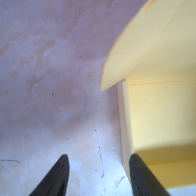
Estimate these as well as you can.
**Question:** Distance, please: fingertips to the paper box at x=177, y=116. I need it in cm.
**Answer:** About 12.6 cm.

